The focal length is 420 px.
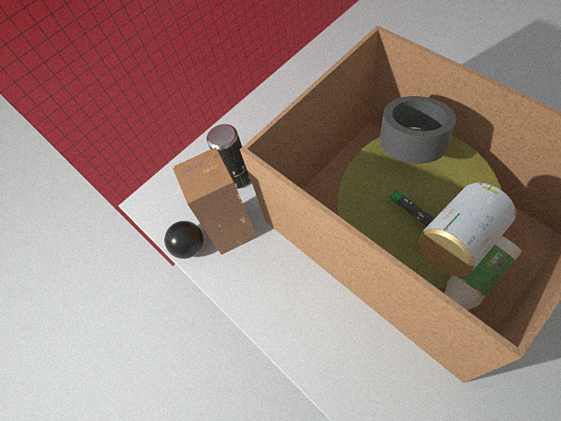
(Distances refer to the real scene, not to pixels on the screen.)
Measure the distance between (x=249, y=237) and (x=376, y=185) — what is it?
235mm

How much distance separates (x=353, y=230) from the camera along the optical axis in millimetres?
489

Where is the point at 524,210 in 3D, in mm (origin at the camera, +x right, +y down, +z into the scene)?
(406, -1, 694)

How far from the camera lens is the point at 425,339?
22.70 inches

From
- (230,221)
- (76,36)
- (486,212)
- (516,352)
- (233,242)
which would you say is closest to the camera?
(516,352)

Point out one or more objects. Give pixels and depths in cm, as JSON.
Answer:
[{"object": "bottle", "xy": [482, 275], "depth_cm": 55.4}, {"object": "box", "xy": [214, 200], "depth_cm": 59.8}, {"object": "can", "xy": [230, 152], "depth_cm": 69.9}]

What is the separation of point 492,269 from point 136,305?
3.923 feet

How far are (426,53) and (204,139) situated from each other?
460 millimetres

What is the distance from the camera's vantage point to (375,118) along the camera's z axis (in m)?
0.81

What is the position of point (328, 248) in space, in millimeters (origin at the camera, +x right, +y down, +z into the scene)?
(69, 55, 600)

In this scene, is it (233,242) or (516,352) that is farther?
(233,242)

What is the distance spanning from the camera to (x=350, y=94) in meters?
0.70

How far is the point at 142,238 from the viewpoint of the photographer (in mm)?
1551

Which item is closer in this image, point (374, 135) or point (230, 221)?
point (230, 221)

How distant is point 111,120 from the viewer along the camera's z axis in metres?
0.94

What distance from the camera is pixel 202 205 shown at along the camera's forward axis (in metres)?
0.59

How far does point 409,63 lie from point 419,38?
13.26 inches

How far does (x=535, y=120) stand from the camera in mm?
557
